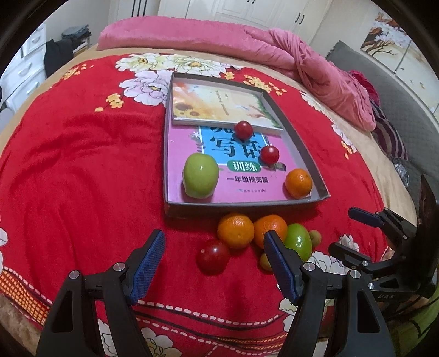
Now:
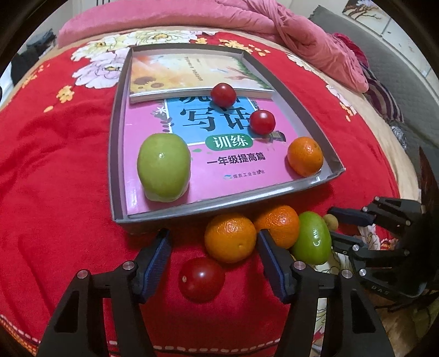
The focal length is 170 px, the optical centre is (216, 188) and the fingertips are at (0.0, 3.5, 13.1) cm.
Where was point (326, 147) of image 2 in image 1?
[317, 178]
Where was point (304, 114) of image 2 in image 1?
[304, 151]
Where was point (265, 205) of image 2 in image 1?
[263, 212]
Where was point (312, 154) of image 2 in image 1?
[302, 181]
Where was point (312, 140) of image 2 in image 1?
[306, 171]
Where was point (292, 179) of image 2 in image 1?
[286, 199]
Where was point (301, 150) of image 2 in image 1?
[295, 178]
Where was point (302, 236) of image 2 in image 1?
[288, 239]
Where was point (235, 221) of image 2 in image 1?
[240, 218]
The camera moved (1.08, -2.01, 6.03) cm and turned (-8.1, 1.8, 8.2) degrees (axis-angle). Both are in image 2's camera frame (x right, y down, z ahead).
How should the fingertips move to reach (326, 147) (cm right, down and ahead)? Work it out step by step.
Same point in image 1: (317, 178)
Lens distortion: too large to triangulate
Depth ≈ 17.2 cm
Right of the camera ≈ 13.5 cm
Down from the camera ≈ -4.9 cm
From the fingertips = (right, down, depth) − fingertips = (13.5, -4.9, 17.2) − (0.0, 3.5, 13.1) = (13.5, -8.4, 4.1) cm
Would closing now pinch that exact spot? no
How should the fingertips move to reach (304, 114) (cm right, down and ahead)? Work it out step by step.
Same point in image 1: (304, 151)
Lens distortion: too large to triangulate
Depth ≈ 19.3 cm
Right of the camera ≈ 12.0 cm
Down from the camera ≈ -10.1 cm
From the fingertips = (right, down, depth) − fingertips = (12.0, -10.1, 19.3) − (0.0, 3.5, 13.1) = (12.0, -13.6, 6.2) cm
Would closing now pinch that exact spot? no
